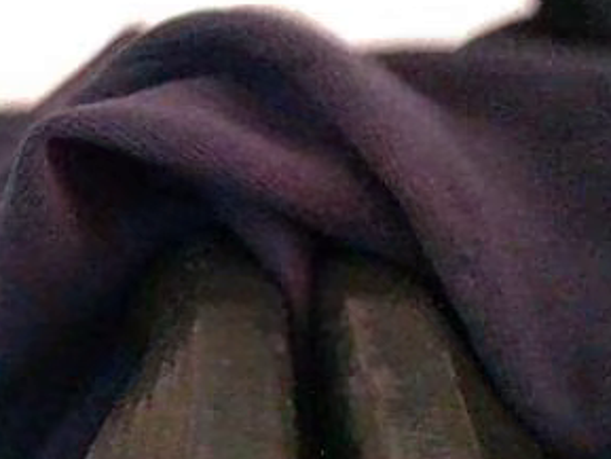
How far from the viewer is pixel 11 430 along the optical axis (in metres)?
0.087

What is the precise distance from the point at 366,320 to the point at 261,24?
0.108 feet

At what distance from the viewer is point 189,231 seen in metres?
0.082

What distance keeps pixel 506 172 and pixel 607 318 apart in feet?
0.068

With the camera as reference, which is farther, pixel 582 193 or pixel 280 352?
pixel 582 193

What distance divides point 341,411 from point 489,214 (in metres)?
0.026

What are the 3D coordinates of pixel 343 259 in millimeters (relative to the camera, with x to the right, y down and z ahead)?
(3, 3, 76)

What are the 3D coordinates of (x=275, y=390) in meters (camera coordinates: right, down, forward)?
(-0.002, 0.011, 0.062)

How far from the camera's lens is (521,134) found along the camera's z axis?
0.318ft

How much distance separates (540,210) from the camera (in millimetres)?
89

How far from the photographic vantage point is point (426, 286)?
7.5 centimetres

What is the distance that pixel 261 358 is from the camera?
64mm

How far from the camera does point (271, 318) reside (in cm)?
6.9

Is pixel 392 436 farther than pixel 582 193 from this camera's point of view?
No

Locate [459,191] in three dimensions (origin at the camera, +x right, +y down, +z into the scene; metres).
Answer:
(0.013, -0.003, 0.077)

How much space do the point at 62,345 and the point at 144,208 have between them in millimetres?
16

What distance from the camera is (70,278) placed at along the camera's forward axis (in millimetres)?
82

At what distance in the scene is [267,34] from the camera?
3.30 inches

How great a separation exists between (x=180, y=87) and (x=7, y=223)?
0.022 metres

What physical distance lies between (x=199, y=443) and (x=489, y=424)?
0.068ft
